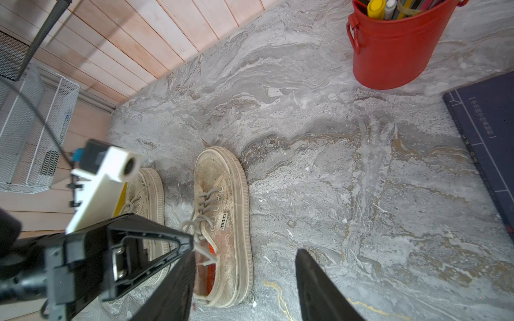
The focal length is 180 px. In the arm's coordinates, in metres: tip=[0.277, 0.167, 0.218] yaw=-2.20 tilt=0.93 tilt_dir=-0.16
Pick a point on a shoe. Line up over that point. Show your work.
Shoe: pixel (218, 226)
Where the gripper would land: (319, 238)
Error right in the image ≈ -0.135 m
Error up in the image ≈ 0.013 m
Image right, in the arm's axes = (cos(yaw), sin(yaw)) = (cos(-2.20), sin(-2.20)) = (-0.589, -0.808)
Image up, in the arm's axes = (-sin(yaw), cos(yaw)) = (0.808, -0.589)
Move = error right × image right + error up × image up = -0.135 × (-0.589, -0.808) + 0.013 × (0.808, -0.589) = (0.090, 0.101) m
Goal = tip + move = (0.277, 0.167) + (0.090, 0.101) = (0.367, 0.268) m
Length of the move = √(0.090² + 0.101²) = 0.135 m
Lined up before moving (within 0.02 m)? 0.135 ≥ 0.02, so no
